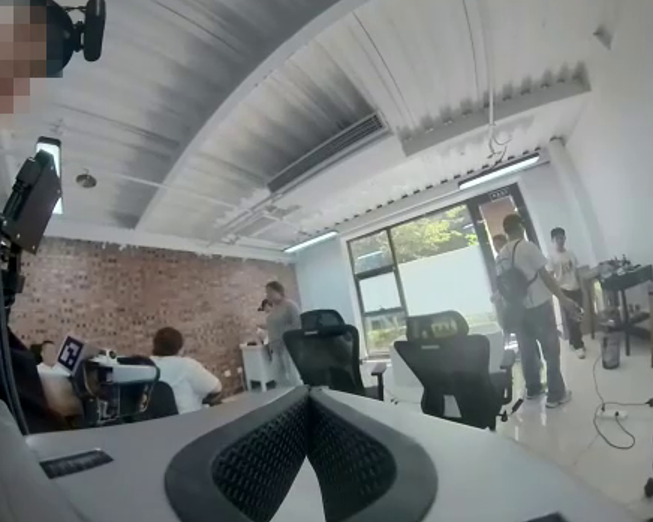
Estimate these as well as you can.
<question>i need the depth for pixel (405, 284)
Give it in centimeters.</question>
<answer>539.4 cm</answer>
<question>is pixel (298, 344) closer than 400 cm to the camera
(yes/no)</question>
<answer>yes</answer>
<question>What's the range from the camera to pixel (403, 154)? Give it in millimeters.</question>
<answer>2775 mm</answer>
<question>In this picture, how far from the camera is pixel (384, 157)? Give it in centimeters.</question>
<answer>278.2 cm</answer>
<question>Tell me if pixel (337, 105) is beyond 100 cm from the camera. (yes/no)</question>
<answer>yes</answer>
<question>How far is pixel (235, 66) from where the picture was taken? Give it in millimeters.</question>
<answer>1581 mm</answer>
